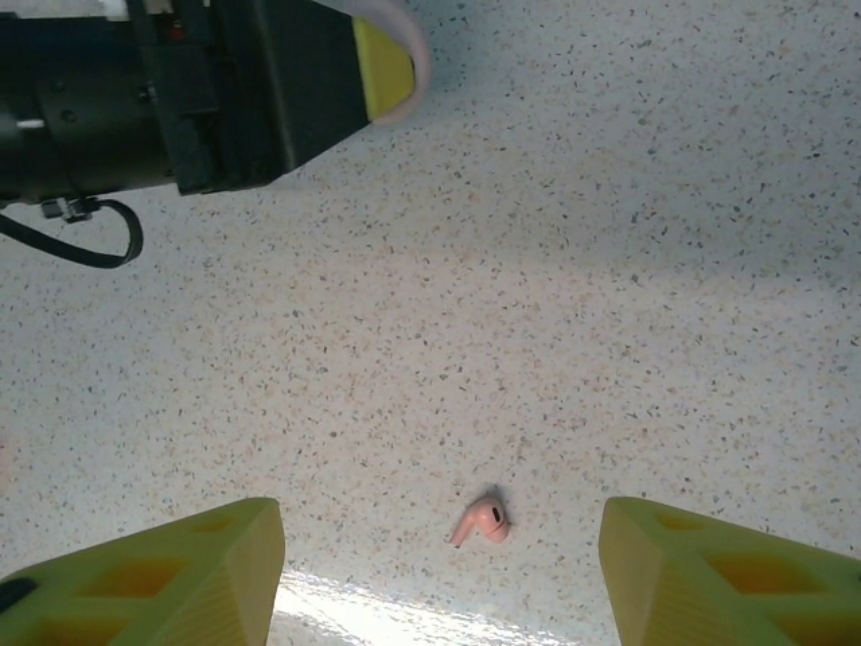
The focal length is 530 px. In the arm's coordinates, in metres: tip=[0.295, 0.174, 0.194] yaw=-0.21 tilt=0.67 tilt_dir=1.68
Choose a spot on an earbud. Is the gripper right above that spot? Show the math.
Earbud: at (486, 514)
Spot straight below the gripper: (528, 456)
Gap right in the image ~ -0.021 m
Gap up in the image ~ -0.028 m
Image right, in the arm's axes = (cos(yaw), sin(yaw)) = (cos(-0.21), sin(-0.21)) = (0.978, -0.208)
Image up, in the arm's axes = (-sin(yaw), cos(yaw)) = (0.208, 0.978)
Move = gap right * image right + gap up * image up = -0.021 * (0.978, -0.208) + (-0.028) * (0.208, 0.978) = (-0.026, -0.023) m
Goal = tip + move = (0.295, 0.174) + (-0.026, -0.023) = (0.269, 0.151) m
Distance to move = sqrt((-0.026)**2 + (-0.023)**2) = 0.035 m
Lined up (within 0.02 m)? 0.035 >= 0.02, so no
